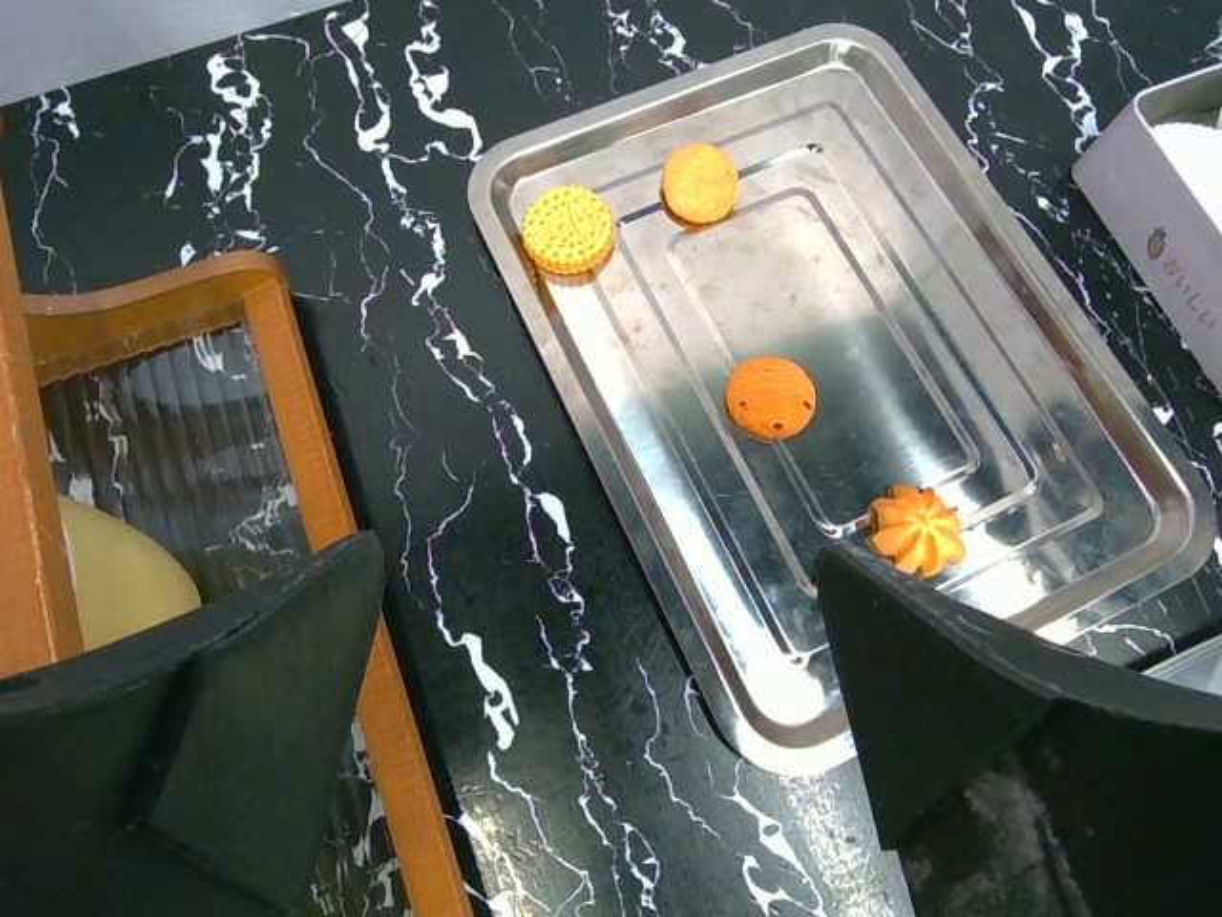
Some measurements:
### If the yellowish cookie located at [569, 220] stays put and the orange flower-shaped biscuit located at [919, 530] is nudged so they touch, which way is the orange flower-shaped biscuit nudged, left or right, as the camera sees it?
left

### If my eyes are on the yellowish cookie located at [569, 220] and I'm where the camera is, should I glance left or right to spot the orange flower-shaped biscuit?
right

